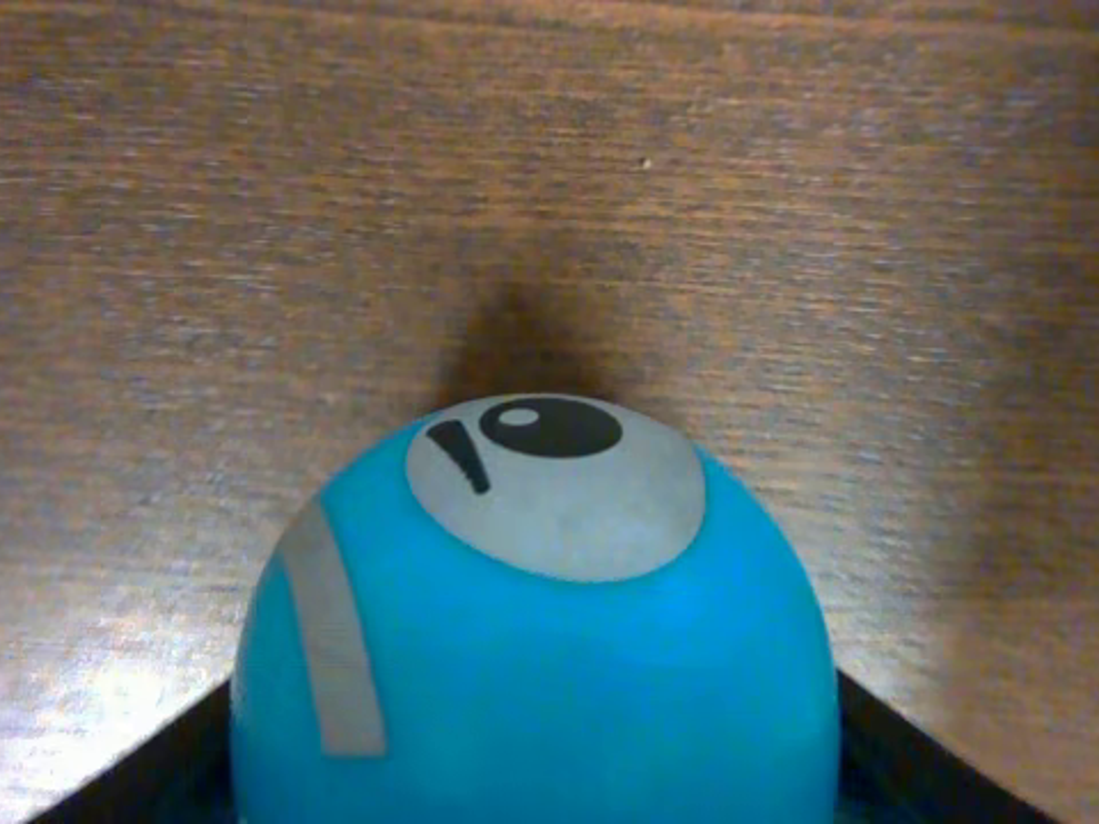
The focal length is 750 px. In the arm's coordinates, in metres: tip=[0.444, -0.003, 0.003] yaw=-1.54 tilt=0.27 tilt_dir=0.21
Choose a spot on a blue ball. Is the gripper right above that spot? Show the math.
Blue ball: at (536, 644)
Going straight down, the gripper lands at: (541, 624)
Gap right in the picture ≈ 0.002 m
Gap up in the picture ≈ 0.022 m (as if seen from straight overhead; perspective puts the point's pixel below the landing spot)
Picture right, in the arm's axes = (cos(yaw), sin(yaw)) = (cos(-1.54), sin(-1.54)) = (0.031, -1.000)
Picture up, in the arm's axes = (-sin(yaw), cos(yaw)) = (1.000, 0.031)
Move = gap right · picture right + gap up · picture up = 0.002 · (0.031, -1.000) + 0.022 · (1.000, 0.031) = (0.022, -0.001) m
New position = tip + move = (0.444, -0.003) + (0.022, -0.001) = (0.466, -0.004) m
Distance to move = √(0.022² + (-0.001)²) = 0.022 m
Lined up (within 0.02 m)? 0.022 ≥ 0.02, so no
